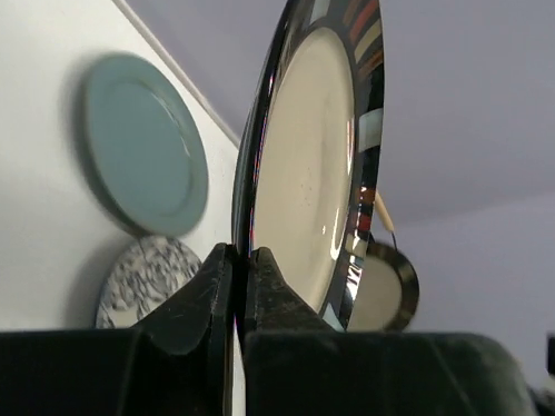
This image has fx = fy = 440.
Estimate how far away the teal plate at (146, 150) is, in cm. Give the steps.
Physical span ≈ 21.0 cm
Edges: (109, 56), (180, 233)
Apparent span = √((180 − 109)² + (233 − 56)²) = 191 px
Depth = focal length × physical span / apparent span = 440 × 21.0 / 191 = 48.4 cm
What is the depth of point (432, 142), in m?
0.805
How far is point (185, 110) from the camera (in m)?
0.589
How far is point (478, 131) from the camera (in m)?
0.784
